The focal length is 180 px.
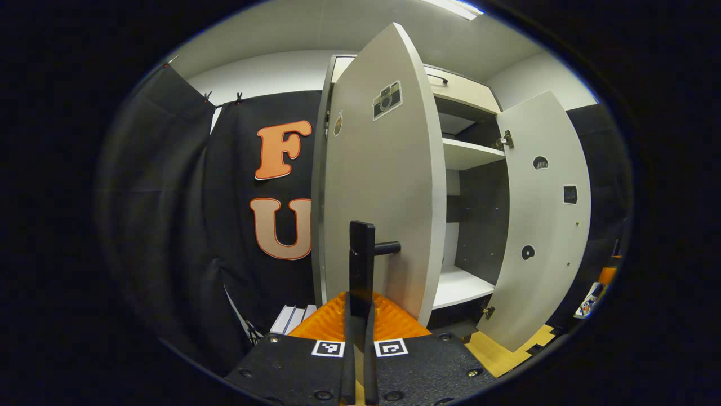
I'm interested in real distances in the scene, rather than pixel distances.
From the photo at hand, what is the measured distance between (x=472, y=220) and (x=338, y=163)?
1.800 feet

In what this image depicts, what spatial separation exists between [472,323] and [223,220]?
1.164 metres

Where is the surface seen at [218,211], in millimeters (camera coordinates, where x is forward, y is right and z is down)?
(702, -690, 24)

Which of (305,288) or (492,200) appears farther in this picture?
(305,288)

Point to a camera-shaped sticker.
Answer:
[386,100]

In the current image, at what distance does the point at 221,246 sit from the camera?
2.331ft

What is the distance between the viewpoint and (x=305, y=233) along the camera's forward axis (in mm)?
754

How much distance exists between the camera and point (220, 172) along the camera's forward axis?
694 mm

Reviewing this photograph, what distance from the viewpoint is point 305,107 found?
2.434 ft

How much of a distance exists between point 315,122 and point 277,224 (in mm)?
566

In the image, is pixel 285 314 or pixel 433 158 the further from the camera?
pixel 285 314

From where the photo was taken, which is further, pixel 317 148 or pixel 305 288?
pixel 305 288

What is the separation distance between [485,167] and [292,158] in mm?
774

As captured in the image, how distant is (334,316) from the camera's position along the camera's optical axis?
0.310 ft

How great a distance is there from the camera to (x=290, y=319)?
0.389 m

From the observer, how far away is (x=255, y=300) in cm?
76.3

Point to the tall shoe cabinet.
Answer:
[467,152]

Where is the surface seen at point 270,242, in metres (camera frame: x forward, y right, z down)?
(0.742, -0.402, 0.186)

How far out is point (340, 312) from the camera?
0.331ft
